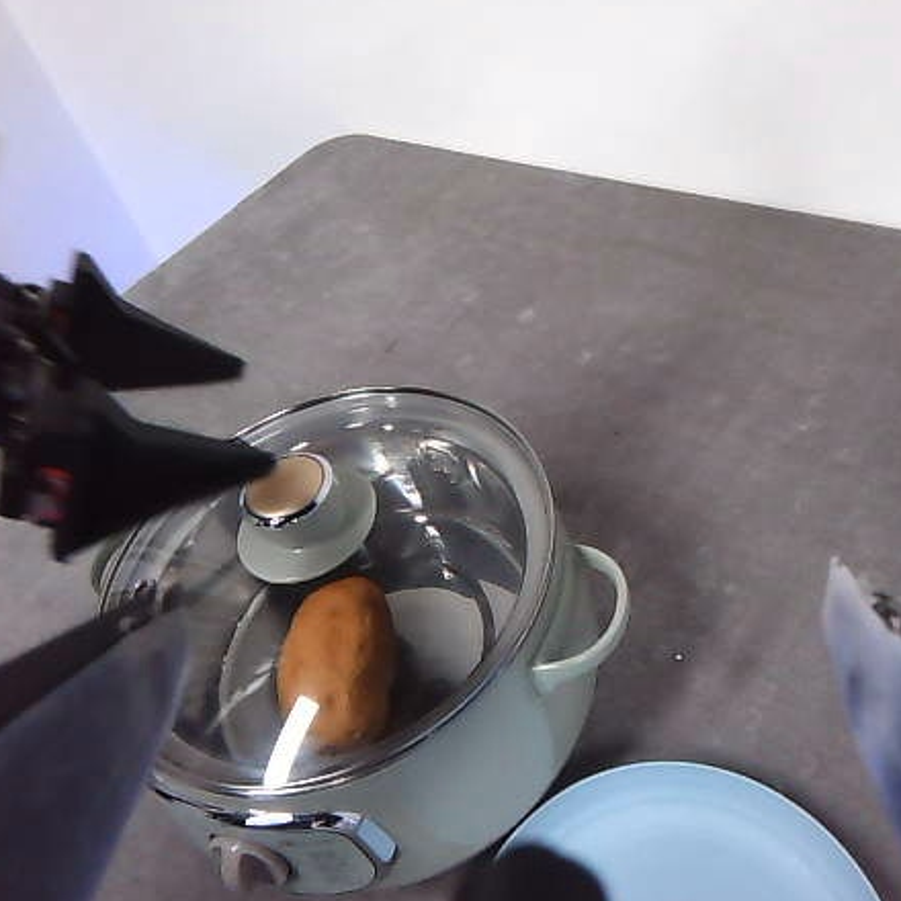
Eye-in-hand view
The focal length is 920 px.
Measured along the approach axis, the fingertips are short of the potato located at (338, 648) by twenty-eight centimetres.
The left-right offset of the potato located at (338, 648) with respect to the end effector is nine centimetres to the left.
The alignment correction needed for the plate located at (678, 840) in the gripper's frame is eight centimetres to the right and twenty-nine centimetres down.
Along where the gripper points, the separation between its tips and the plate located at (678, 840) is twenty-four centimetres.
